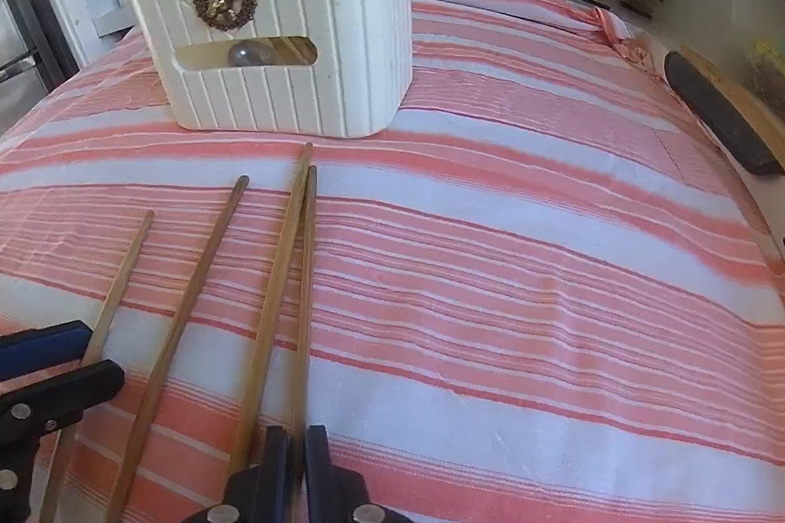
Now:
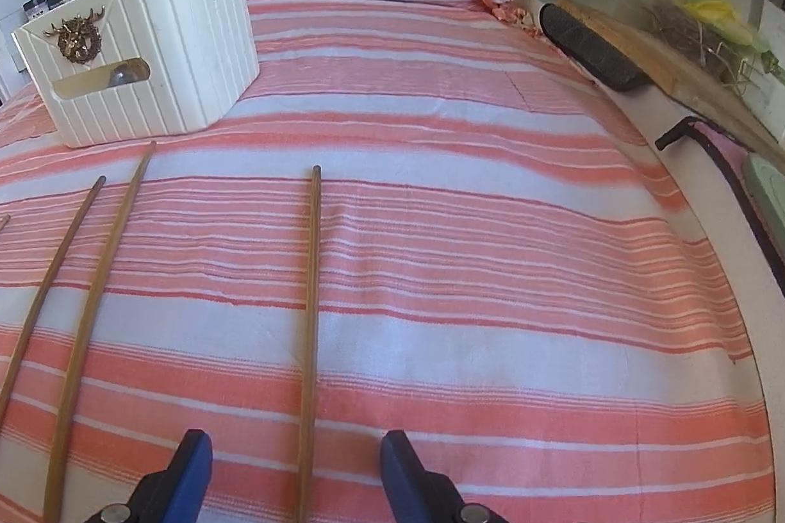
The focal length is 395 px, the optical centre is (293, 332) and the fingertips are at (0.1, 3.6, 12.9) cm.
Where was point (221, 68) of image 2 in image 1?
[393, 67]
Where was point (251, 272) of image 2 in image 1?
[470, 351]
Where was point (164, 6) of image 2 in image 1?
out of view
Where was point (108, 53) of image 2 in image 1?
[263, 24]
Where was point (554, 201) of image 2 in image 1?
[716, 299]
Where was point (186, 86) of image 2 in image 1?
[358, 82]
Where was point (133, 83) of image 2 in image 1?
[289, 66]
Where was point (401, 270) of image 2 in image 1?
[613, 370]
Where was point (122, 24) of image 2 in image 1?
out of view
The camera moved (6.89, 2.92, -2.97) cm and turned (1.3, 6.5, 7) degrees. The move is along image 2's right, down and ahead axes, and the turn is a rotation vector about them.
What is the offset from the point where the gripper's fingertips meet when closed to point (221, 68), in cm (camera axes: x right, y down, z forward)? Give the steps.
Match in image 1: (393, 67)
Lens distortion: too large to triangulate
Depth by eye ≈ 22.8 cm
Right of the camera ≈ -5.1 cm
Down from the camera ≈ -18.6 cm
Offset = (right, down, depth) - fingertips = (-5.1, -18.6, 22.8) - (0.1, 3.6, 12.9) = (-5.2, -22.2, 9.9) cm
Would closing now pinch that exact spot? no
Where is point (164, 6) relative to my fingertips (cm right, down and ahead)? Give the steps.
Match in image 1: out of view, so can't triangulate
Depth by eye ≈ 16.4 cm
Right of the camera ≈ -7.7 cm
Down from the camera ≈ -19.4 cm
Offset = (right, down, depth) - fingertips = (-7.7, -19.4, 16.4) - (0.1, 3.6, 12.9) = (-7.8, -23.0, 3.5) cm
Would closing now pinch that exact spot? no
